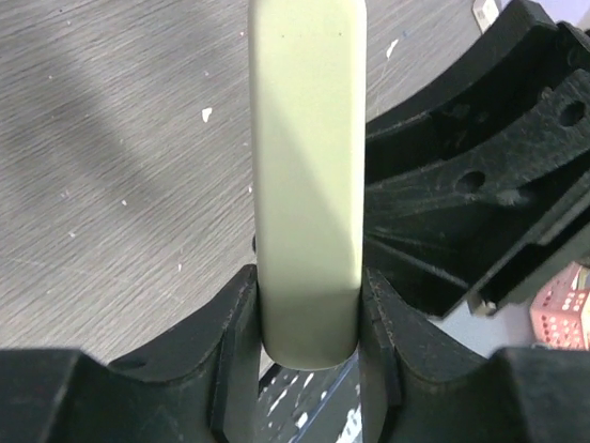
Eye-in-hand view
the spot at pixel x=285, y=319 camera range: 123 millimeters.
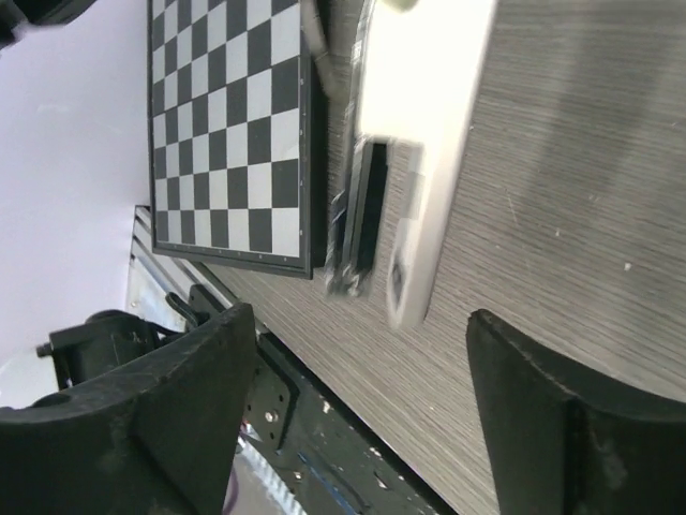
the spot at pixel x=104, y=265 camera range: 661 millimeters.
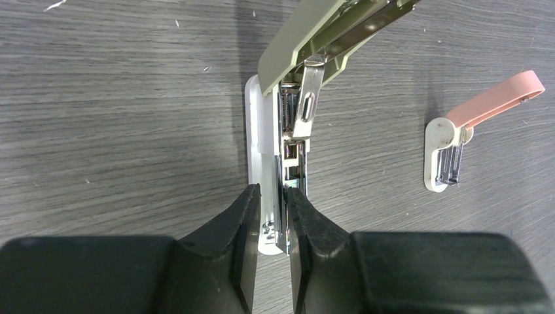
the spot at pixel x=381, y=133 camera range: 215 millimeters.
